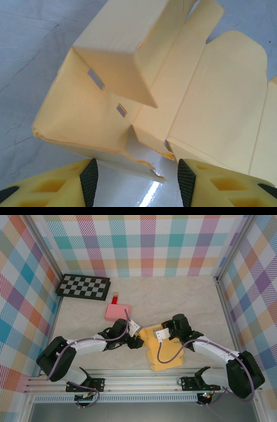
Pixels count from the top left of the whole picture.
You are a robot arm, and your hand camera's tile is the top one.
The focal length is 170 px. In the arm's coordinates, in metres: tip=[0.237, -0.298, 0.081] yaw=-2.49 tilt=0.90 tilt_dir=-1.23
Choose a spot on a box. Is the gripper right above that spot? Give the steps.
Box: at (129, 87)
Going straight down, the gripper lands at: (111, 170)
Gap right in the picture ≈ -0.008 m (measured in the arm's xy plane; from this camera angle, the point appears right of the landing spot)
Gap up in the picture ≈ 0.042 m
Picture right, in the arm's axes = (cos(yaw), sin(yaw)) = (cos(-2.49), sin(-2.49)) = (-0.795, -0.606)
Picture up, in the arm's axes = (-sin(yaw), cos(yaw)) = (0.606, -0.795)
Move = gap right × picture right + gap up × picture up = -0.008 × (-0.795, -0.606) + 0.042 × (0.606, -0.795) = (0.032, -0.029) m
Target = tip + move = (0.237, -0.298) + (0.032, -0.029) = (0.269, -0.327) m
Distance to move = √(0.032² + (-0.029)²) = 0.043 m
Lined up (within 0.02 m)? 0.043 ≥ 0.02, so no
